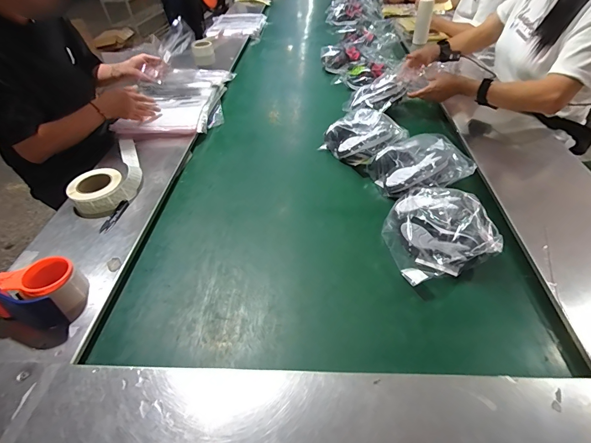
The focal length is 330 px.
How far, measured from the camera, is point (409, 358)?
0.533 metres

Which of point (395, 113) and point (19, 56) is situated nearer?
point (19, 56)

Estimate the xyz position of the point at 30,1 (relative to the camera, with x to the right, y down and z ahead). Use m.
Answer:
(-0.766, -0.636, 0.955)

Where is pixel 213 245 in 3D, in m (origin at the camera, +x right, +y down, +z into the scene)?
(-0.180, 0.054, 0.725)

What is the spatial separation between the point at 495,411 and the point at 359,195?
512mm

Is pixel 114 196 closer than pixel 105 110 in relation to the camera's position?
Yes

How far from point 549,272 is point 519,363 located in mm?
184

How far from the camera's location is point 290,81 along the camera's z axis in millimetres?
1407

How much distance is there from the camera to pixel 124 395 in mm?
487

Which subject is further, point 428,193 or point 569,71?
point 569,71

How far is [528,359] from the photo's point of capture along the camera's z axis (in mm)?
508

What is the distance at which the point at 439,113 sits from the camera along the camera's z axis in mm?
1083

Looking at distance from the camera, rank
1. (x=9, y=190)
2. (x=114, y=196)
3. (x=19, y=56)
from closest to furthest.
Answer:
(x=114, y=196) < (x=19, y=56) < (x=9, y=190)

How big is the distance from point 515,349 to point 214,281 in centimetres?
53.2

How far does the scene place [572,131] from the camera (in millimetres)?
986

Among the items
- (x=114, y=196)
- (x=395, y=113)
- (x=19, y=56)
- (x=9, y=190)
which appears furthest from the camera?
(x=9, y=190)

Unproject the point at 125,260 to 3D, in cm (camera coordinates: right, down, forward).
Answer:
(-35.0, 8.1, 68.1)

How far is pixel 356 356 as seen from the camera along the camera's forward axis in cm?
53.9

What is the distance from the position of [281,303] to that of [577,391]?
44.9 centimetres

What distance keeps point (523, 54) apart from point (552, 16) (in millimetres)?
97

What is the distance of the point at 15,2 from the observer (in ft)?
3.027

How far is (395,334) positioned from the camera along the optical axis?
0.561m

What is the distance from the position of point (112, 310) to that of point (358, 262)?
478 millimetres
